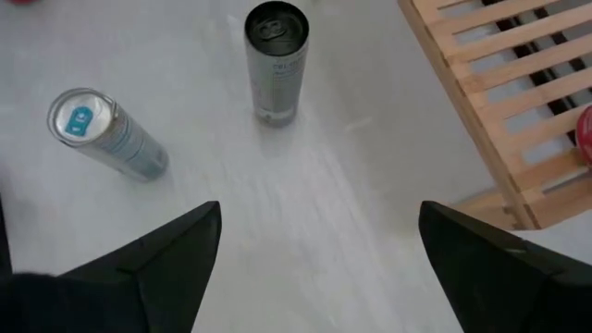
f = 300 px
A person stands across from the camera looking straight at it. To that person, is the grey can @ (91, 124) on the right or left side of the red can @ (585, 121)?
right

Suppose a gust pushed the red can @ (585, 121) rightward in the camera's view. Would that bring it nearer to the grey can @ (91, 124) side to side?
no

